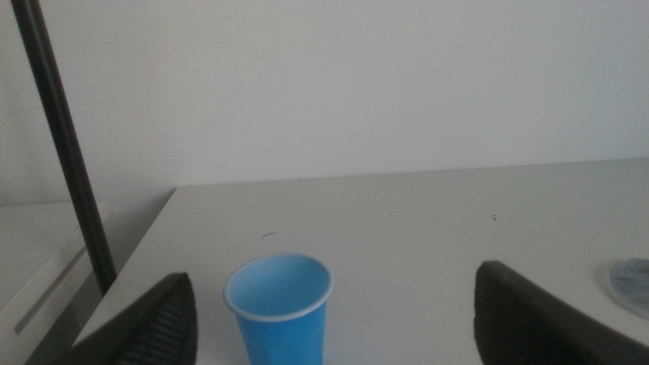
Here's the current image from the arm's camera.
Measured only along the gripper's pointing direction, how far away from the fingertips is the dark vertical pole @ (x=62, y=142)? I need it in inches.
12.5 in

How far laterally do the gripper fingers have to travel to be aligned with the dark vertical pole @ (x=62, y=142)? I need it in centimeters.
left: 24.9 cm

